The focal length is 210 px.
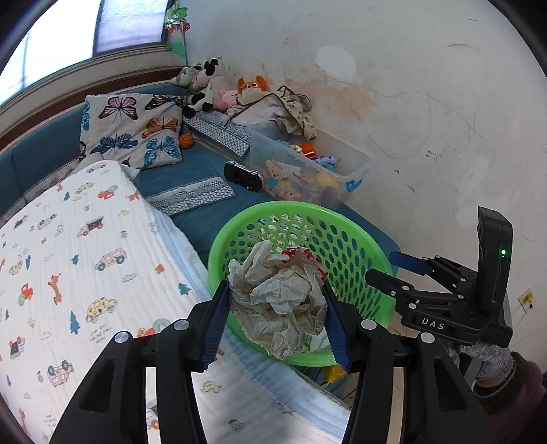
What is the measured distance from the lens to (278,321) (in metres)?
0.098

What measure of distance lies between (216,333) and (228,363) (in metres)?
0.131

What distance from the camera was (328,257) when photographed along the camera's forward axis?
0.409 meters

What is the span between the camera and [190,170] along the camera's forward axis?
898mm

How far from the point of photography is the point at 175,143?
93.7cm

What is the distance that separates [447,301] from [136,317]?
12.21 inches

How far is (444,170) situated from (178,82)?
142.7cm

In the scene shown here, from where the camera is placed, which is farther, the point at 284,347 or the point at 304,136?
the point at 304,136

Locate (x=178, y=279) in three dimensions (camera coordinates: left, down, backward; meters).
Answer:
(0.112, 0.056, -0.229)

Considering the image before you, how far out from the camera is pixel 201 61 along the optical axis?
995mm

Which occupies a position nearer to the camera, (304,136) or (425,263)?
(425,263)

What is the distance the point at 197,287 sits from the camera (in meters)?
0.230

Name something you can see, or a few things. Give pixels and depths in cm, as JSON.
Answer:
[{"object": "green perforated basket", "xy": [345, 235], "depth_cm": 36.5}]

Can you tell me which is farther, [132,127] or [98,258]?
[132,127]

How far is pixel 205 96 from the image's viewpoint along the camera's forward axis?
0.936 m

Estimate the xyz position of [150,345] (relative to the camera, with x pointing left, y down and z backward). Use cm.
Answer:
(4.8, 4.4, -6.3)

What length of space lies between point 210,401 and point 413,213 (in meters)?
0.907

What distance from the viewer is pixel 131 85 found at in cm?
90.4
